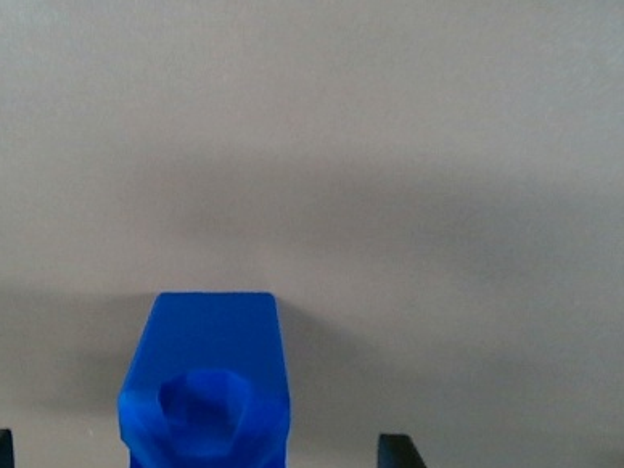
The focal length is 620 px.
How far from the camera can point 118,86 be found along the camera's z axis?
0.214 m

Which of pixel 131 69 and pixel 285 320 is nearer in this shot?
pixel 131 69

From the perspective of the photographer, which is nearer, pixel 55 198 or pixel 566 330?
pixel 55 198

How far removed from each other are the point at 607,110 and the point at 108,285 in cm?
19.6

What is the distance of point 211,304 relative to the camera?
22.4 cm

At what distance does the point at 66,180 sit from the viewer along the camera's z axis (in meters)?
0.220

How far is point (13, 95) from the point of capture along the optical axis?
0.690 feet

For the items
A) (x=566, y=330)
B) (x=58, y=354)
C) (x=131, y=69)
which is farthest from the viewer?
(x=566, y=330)

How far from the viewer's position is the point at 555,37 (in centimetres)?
22.8

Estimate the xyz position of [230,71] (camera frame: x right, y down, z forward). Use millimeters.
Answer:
(-29, -58, 218)

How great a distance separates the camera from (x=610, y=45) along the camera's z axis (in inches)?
9.09

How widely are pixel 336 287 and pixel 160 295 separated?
0.068 m

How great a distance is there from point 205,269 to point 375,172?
0.074 metres

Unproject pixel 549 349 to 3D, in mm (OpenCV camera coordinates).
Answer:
(94, 46, 259)

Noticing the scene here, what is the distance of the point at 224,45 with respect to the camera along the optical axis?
21.5 cm

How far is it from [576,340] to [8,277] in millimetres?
224

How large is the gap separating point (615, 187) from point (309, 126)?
0.387 feet

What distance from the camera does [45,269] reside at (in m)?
0.227

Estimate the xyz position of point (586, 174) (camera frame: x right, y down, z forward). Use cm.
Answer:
(10.1, -2.2, 24.2)

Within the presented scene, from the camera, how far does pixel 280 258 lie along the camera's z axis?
237mm

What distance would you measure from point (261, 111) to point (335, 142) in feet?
0.096

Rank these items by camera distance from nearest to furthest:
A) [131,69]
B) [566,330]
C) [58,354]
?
[131,69]
[58,354]
[566,330]

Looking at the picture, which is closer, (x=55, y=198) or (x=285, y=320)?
(x=55, y=198)
